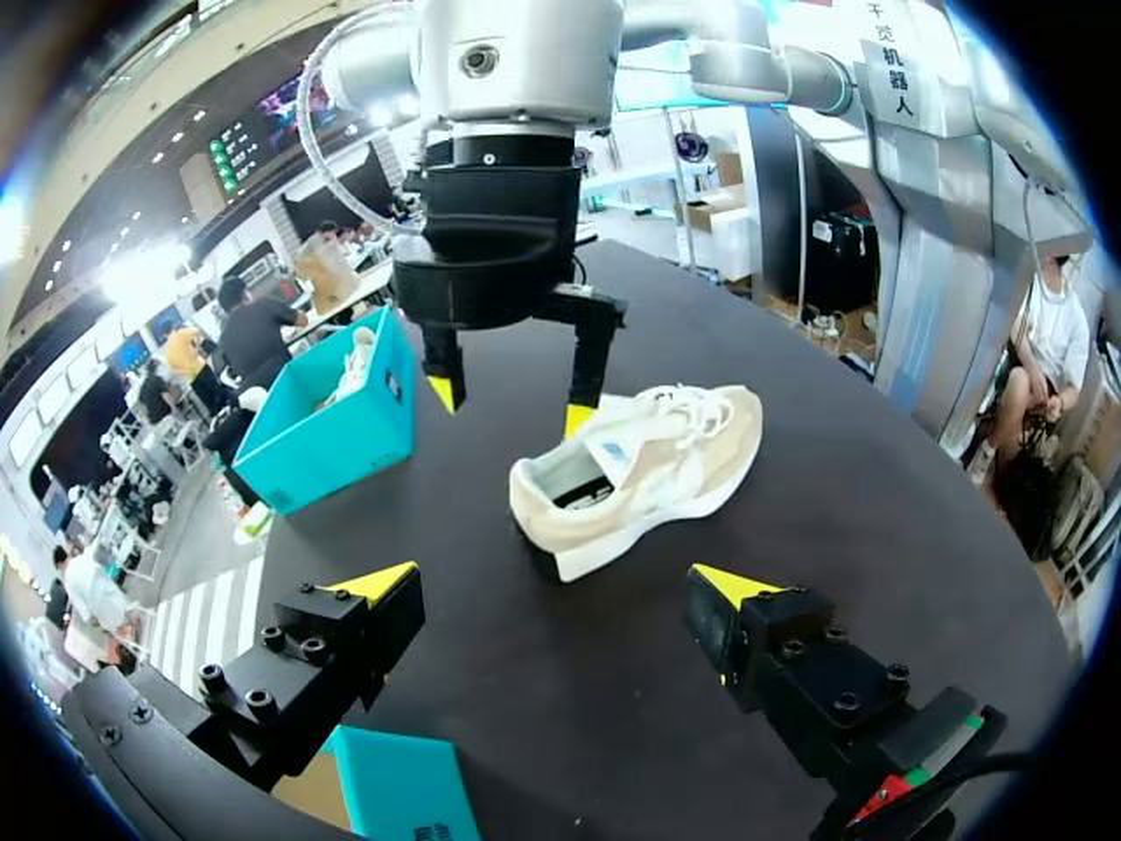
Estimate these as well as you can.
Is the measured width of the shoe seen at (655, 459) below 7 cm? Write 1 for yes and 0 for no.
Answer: 0
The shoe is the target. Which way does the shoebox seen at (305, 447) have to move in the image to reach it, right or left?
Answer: Right.
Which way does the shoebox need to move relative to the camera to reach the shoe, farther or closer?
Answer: Closer.
